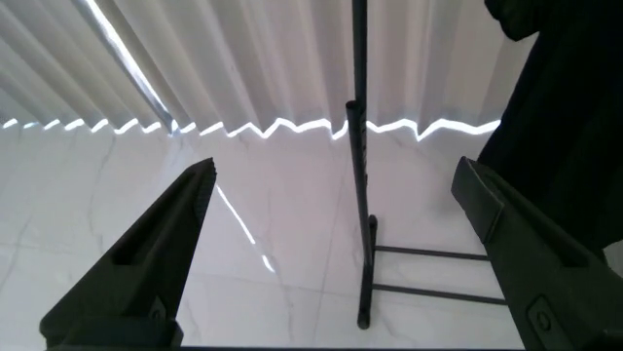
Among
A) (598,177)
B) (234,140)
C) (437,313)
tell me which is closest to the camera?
(598,177)

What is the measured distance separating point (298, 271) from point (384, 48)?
875mm

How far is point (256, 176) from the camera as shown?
142.9 centimetres

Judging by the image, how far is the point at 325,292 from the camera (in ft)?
3.623

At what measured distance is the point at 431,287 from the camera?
3.483 feet

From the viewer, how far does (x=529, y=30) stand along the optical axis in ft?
1.772

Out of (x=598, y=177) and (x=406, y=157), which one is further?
(x=406, y=157)

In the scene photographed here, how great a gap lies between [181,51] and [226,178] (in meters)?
0.565

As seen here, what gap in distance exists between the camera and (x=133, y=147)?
1.636m

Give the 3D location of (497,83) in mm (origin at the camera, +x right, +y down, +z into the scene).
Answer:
(700, -354, 1172)

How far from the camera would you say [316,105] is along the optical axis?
4.984ft

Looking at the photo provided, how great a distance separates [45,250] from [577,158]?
73.25 inches

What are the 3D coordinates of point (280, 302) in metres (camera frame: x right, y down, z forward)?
(-0.104, 0.437, 1.106)

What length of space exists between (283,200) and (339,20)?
731 millimetres

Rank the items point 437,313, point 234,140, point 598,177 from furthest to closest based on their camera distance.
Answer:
point 234,140, point 437,313, point 598,177

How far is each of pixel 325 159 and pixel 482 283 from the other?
767 mm

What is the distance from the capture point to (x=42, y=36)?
1.282 metres

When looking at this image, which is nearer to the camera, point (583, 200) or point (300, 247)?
point (583, 200)

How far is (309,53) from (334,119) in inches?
13.60

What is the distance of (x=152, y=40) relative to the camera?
124.1 centimetres

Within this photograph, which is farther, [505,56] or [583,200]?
[505,56]

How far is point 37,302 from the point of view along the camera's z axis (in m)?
1.203

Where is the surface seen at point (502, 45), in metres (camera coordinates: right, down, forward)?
(0.637, -0.440, 1.037)
